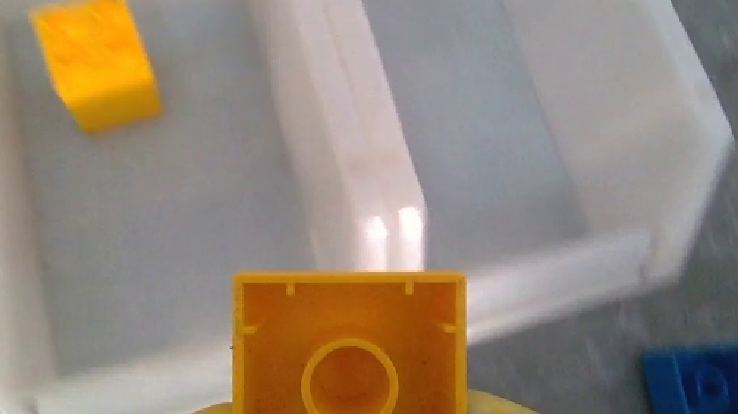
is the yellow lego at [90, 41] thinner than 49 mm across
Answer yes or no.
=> yes
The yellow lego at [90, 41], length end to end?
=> Best guess, 48 mm.
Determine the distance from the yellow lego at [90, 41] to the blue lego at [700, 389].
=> I get 261 mm.
